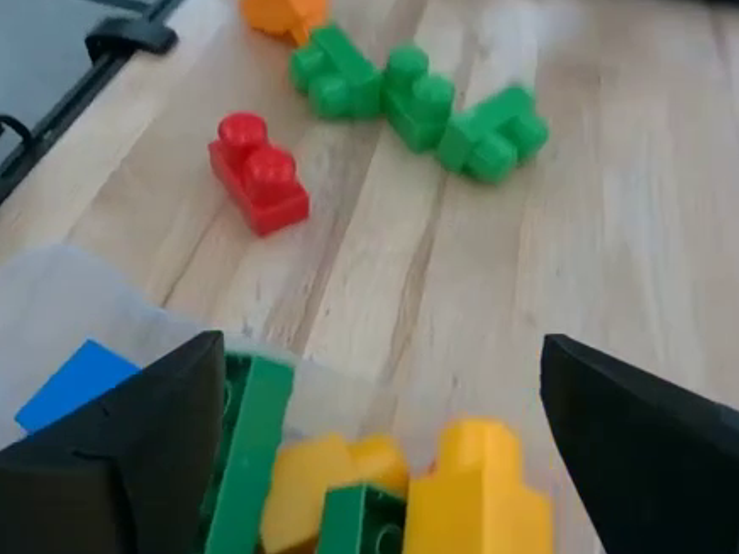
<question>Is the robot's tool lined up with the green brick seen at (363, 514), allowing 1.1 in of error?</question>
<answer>no</answer>
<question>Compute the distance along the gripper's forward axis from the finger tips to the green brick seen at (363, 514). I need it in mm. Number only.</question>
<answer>27</answer>
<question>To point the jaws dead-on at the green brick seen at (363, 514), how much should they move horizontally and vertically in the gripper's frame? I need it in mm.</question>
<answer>left 2; down 69</answer>
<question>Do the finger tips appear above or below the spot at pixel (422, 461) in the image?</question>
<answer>above</answer>
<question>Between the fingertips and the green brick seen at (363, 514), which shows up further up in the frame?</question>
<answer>the fingertips</answer>
